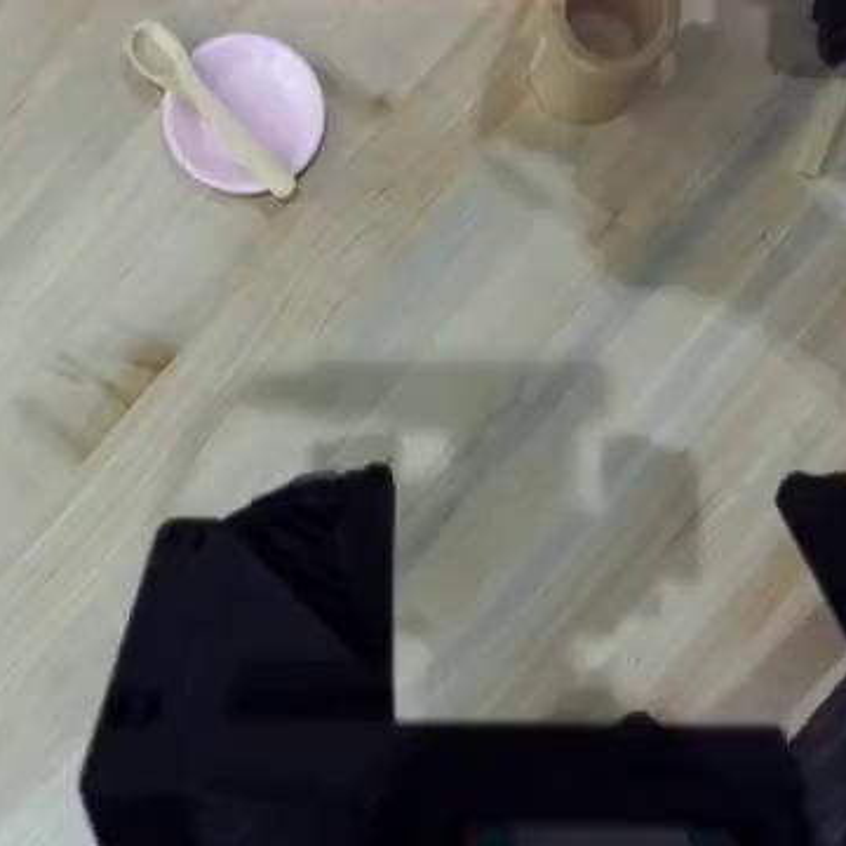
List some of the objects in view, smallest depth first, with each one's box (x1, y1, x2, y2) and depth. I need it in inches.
- wooden cup: [529, 0, 679, 125], 14.8 in
- wooden spoon: [127, 21, 296, 200], 16.7 in
- pink plate: [162, 33, 327, 195], 16.8 in

